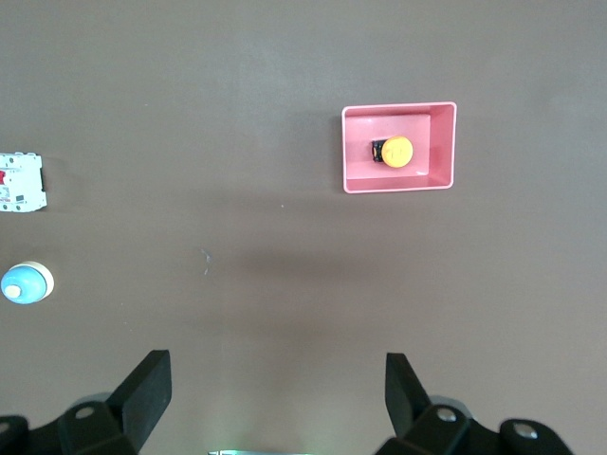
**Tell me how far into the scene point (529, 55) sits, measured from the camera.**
507 millimeters

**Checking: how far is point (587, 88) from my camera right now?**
520 millimeters

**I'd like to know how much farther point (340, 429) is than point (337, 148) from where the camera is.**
125 millimeters

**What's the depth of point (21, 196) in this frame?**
496 millimeters

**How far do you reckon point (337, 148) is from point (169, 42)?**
271 millimeters

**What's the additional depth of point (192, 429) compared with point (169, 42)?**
160 millimeters

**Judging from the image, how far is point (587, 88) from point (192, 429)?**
837 millimeters

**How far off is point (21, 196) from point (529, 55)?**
728 millimeters

